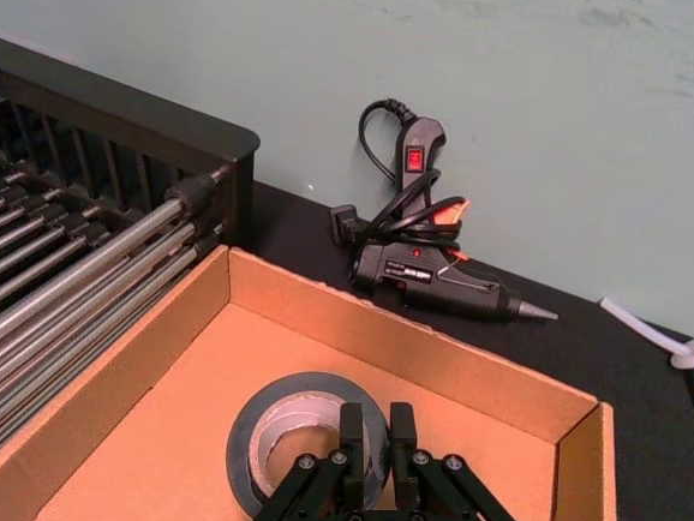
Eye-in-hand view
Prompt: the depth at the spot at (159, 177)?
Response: 27.4 centimeters

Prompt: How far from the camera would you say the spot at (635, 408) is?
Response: 25.1 centimeters

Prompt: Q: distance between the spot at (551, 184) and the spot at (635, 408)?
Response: 13.5 centimeters

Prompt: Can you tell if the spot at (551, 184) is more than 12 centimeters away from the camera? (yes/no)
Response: yes

